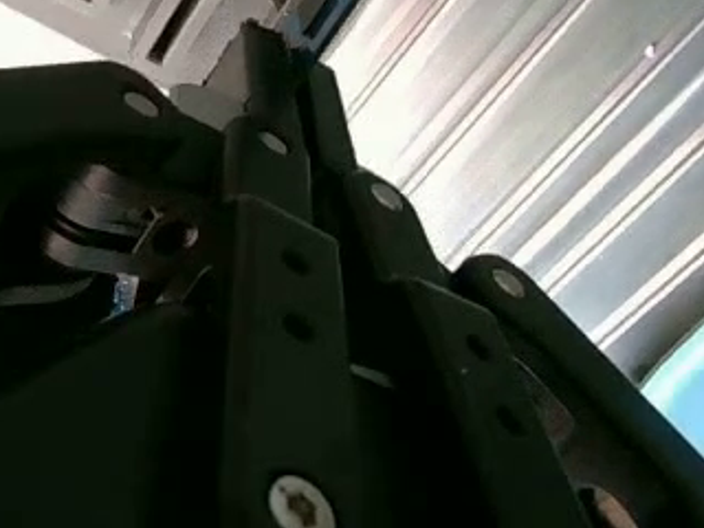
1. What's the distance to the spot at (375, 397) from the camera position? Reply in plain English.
The distance from the camera to the spot at (375, 397) is 9.8 cm.
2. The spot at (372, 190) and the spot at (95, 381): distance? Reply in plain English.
The segment joining the spot at (372, 190) and the spot at (95, 381) has a length of 6.6 cm.
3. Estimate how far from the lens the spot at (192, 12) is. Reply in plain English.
In this image, the depth of the spot at (192, 12) is roughly 26.2 cm.
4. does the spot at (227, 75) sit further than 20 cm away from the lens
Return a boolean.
False
